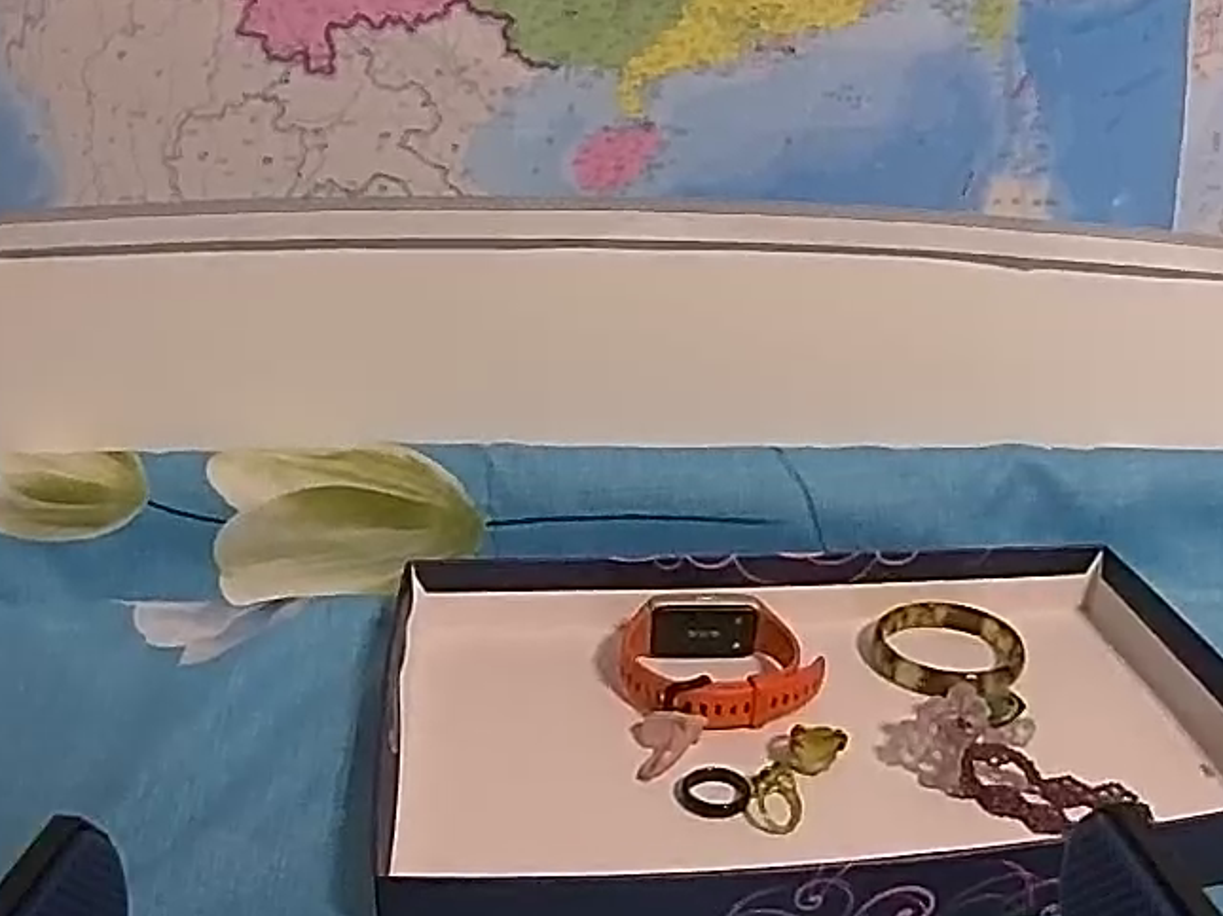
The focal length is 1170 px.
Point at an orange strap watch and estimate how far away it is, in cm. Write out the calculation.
Location: (677, 624)
Endpoints: (619, 661), (825, 661)
Size in pixels = 825 - 619 = 206 px
Real size ~ 7.7 cm
Depth = focal length * real size / size in pixels = 1170 * 7.7 / 206 = 43.7 cm
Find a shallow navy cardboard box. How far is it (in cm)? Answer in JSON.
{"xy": [615, 915], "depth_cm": 28.7}
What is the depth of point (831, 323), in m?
0.52
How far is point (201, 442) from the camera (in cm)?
52.0
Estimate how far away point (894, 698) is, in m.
0.41
